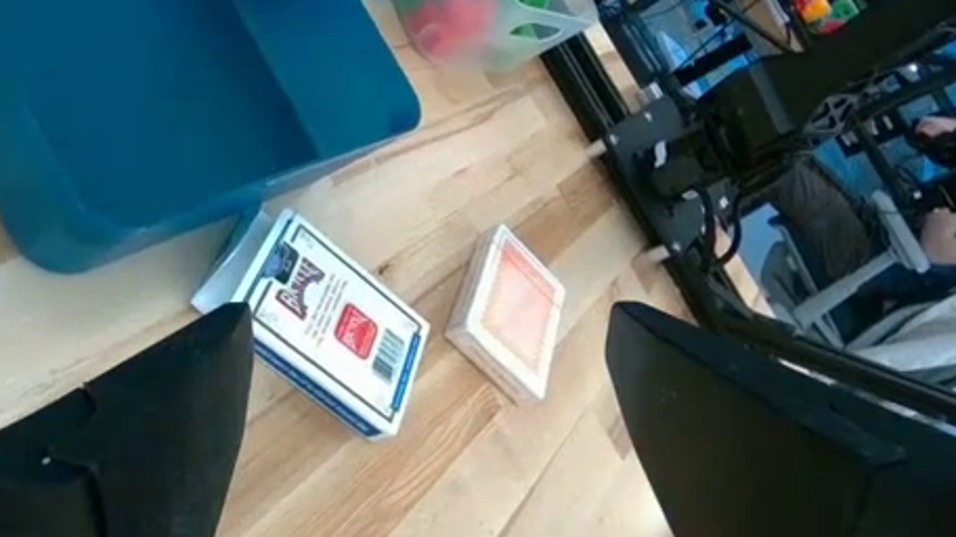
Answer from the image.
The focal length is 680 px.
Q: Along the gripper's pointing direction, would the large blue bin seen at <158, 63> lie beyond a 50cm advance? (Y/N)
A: N
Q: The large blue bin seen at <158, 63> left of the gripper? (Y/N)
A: Y
